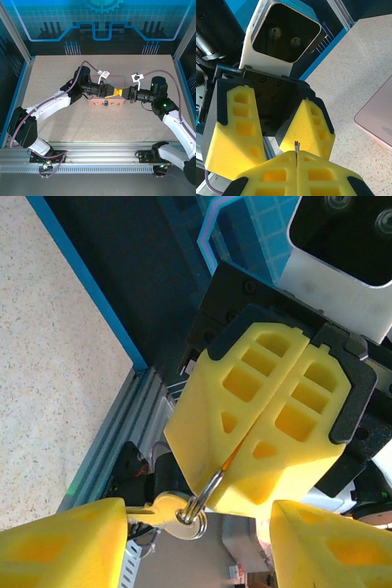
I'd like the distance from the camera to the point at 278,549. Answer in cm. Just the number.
8.4
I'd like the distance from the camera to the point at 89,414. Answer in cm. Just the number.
48.8
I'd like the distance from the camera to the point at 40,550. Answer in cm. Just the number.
7.0
